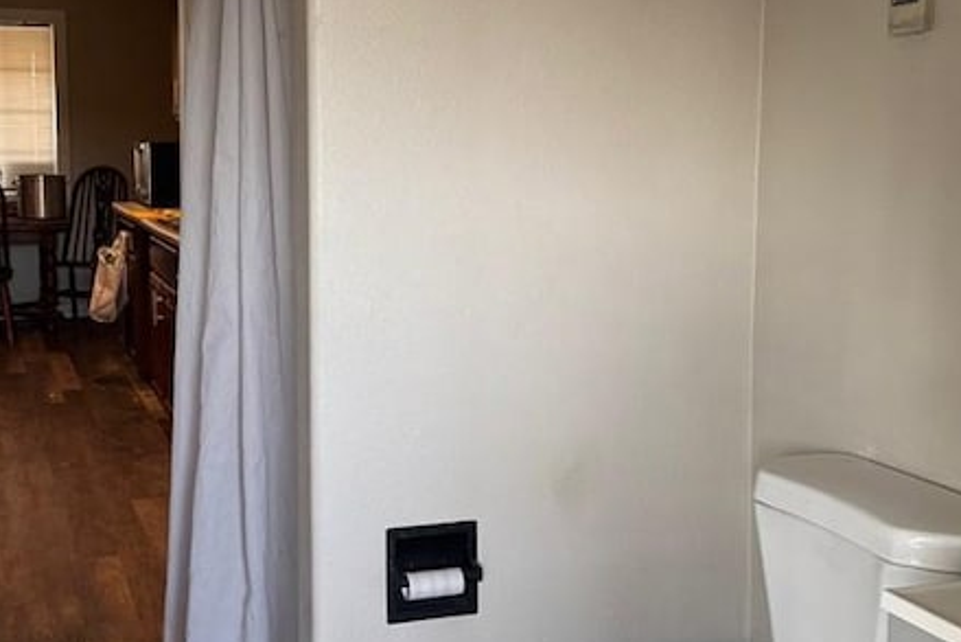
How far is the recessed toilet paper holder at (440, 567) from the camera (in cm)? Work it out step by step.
Edge pixels: (434, 524), (434, 620)
True size ≈ 15.9 cm
Size in the image = 620 - 524 = 96 px
Focal length ≈ 1310 px
Distance = focal length · true size / size in the image = 1310 · 15.9 / 96 = 217.0 cm
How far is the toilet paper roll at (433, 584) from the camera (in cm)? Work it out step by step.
Edge pixels: (402, 589), (465, 583)
True size ≈ 10.4 cm
Size in the image = √((465 - 402)² + (589 - 583)²) = 63 px
Distance = focal length · true size / size in the image = 1310 · 10.4 / 63 = 216.3 cm
